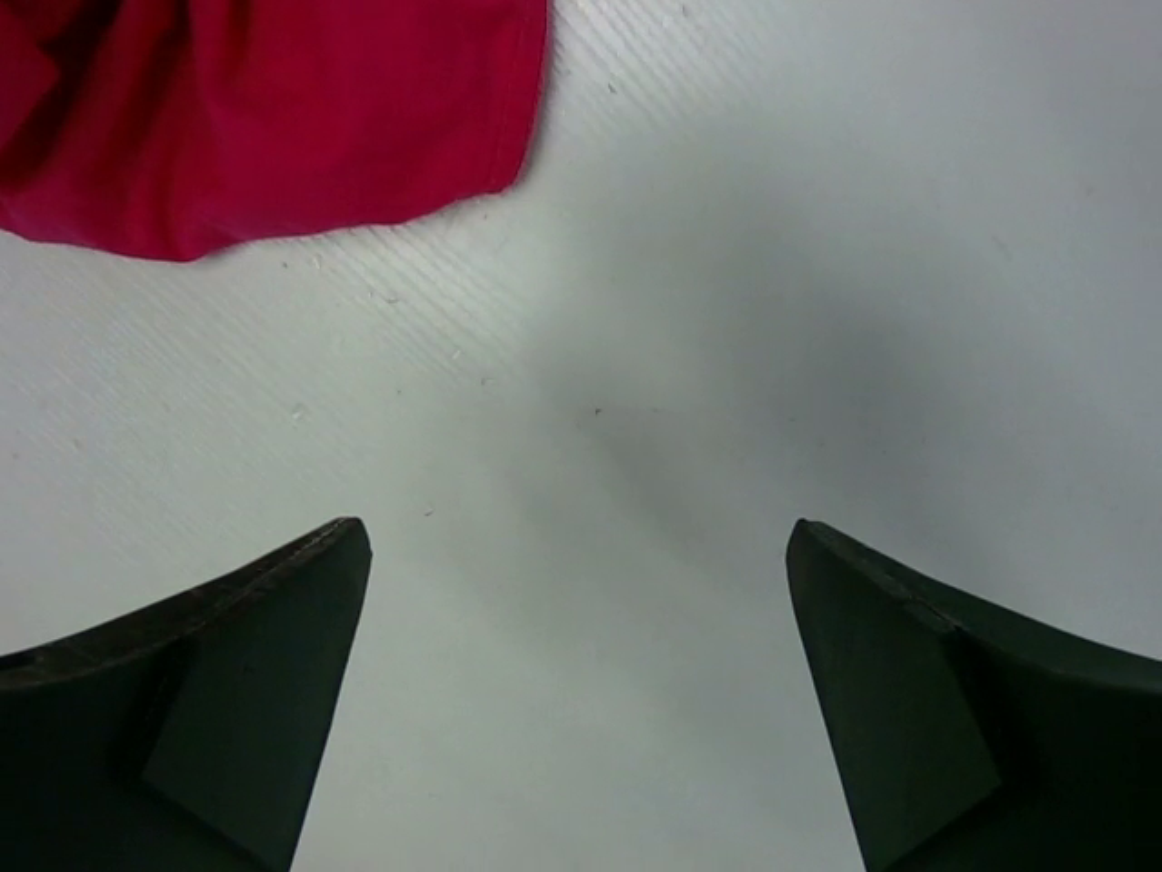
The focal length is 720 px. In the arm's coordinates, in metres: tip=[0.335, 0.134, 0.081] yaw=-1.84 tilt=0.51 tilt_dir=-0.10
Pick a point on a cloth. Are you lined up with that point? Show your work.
Cloth: pixel (175, 128)
Going straight down, the gripper lands at: (601, 414)
Offset right in the picture ≈ -0.114 m
Offset up in the picture ≈ 0.084 m
Picture right, in the arm's axes = (cos(yaw), sin(yaw)) = (cos(-1.84), sin(-1.84)) = (-0.266, -0.964)
Picture up, in the arm's axes = (-sin(yaw), cos(yaw)) = (0.964, -0.266)
Move = offset right × picture right + offset up × picture up = -0.114 × (-0.266, -0.964) + 0.084 × (0.964, -0.266) = (0.111, 0.088) m
Goal = tip + move = (0.335, 0.134) + (0.111, 0.088) = (0.446, 0.222) m
Distance to move = √(0.111² + 0.088²) = 0.142 m
Lined up (within 0.02 m)? 0.142 ≥ 0.02, so no
